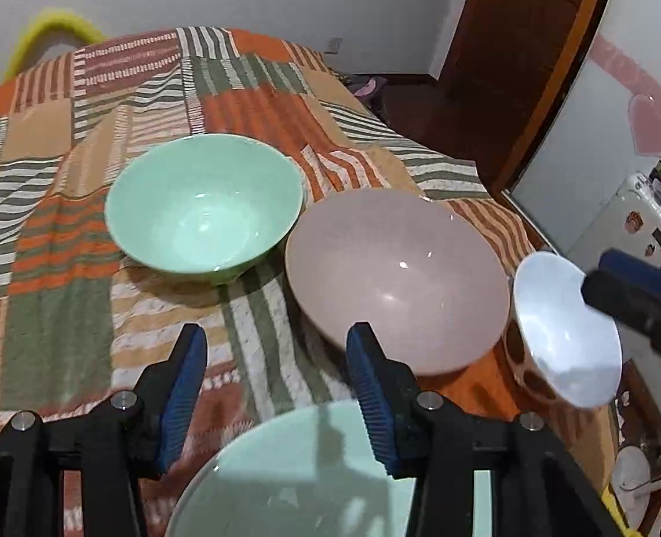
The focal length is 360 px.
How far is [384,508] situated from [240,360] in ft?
0.42

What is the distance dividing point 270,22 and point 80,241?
1461mm

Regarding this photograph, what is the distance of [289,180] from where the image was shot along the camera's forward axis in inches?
10.34

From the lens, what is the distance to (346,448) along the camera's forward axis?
7.43 inches

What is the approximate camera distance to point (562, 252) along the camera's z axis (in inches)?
47.59

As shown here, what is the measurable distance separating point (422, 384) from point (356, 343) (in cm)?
14.4

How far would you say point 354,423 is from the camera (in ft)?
0.64

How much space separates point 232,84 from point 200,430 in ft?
1.52

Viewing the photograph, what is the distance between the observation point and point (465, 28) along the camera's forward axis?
1699 millimetres

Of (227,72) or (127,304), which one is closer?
(127,304)

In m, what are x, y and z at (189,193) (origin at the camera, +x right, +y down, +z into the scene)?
(-0.119, -0.063, 0.280)

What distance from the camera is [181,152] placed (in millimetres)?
271

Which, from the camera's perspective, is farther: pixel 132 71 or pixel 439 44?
pixel 439 44

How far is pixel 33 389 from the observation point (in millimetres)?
175

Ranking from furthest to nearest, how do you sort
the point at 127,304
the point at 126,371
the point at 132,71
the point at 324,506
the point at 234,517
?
1. the point at 132,71
2. the point at 127,304
3. the point at 126,371
4. the point at 324,506
5. the point at 234,517

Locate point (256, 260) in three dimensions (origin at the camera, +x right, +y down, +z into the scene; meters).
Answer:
(-0.047, -0.005, 0.222)

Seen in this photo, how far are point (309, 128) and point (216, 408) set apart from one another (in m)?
0.36

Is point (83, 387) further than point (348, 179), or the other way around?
point (348, 179)

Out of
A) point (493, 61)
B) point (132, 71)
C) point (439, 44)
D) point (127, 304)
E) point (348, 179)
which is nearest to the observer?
point (127, 304)

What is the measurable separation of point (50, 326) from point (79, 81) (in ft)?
1.55

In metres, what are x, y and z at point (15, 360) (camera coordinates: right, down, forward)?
(-0.230, 0.077, 0.182)

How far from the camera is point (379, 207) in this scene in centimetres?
27.7

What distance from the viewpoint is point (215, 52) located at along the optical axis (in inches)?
20.08
